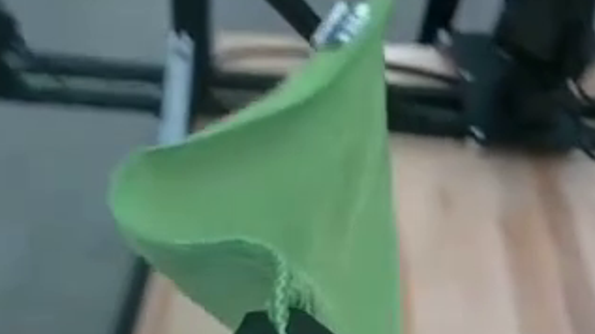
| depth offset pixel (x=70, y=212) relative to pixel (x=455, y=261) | 1.037 metres |
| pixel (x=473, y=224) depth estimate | 0.619 metres |
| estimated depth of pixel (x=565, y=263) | 0.591 metres |
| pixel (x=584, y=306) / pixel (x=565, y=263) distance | 0.048 metres |
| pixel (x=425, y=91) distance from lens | 0.741 metres |
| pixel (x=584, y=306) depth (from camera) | 0.555 metres |
